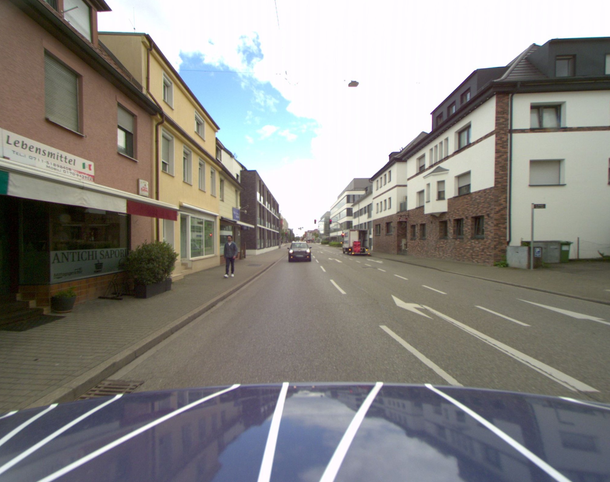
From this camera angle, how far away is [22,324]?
4573mm

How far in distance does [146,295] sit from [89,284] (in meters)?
1.25

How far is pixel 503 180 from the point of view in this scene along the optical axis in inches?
598

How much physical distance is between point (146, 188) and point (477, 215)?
678 inches

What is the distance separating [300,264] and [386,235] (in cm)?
1739

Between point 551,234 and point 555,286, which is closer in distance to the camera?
point 555,286

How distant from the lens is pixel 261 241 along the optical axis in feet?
112

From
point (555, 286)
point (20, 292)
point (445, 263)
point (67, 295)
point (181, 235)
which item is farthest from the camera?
point (445, 263)

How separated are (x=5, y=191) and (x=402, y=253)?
94.0 feet

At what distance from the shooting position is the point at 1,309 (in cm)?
472

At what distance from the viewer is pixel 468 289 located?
944 cm

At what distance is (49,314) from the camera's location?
5.04 m

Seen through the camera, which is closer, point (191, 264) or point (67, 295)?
point (67, 295)

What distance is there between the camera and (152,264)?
22.2 feet

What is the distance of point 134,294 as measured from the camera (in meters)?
7.64

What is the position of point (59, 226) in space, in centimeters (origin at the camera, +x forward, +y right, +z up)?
(866, -817, 48)

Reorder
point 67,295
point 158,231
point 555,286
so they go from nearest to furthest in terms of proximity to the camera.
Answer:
1. point 67,295
2. point 158,231
3. point 555,286

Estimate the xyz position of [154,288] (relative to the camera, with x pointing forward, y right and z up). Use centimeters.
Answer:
(713, -406, -127)

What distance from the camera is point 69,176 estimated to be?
5615mm

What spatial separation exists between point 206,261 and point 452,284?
10876 millimetres

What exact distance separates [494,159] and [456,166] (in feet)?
11.7

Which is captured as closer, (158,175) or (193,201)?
(158,175)

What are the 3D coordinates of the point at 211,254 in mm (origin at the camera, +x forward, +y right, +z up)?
(15547, -5394, -763)
